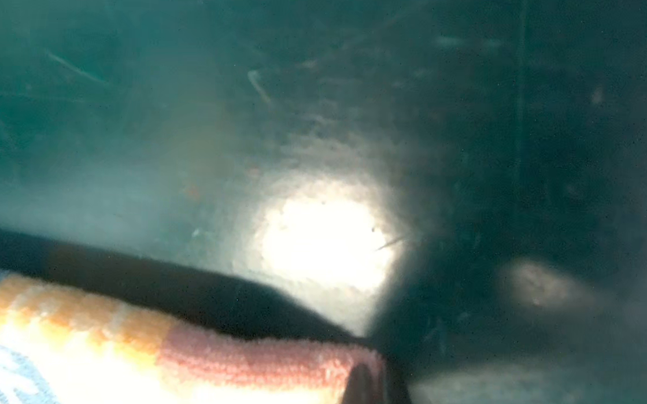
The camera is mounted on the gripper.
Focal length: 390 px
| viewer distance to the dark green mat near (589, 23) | 48 mm |
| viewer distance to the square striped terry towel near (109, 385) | 120 mm |
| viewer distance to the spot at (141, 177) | 96 mm |
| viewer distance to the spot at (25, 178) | 113 mm |
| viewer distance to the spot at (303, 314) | 99 mm |
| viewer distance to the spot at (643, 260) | 61 mm |
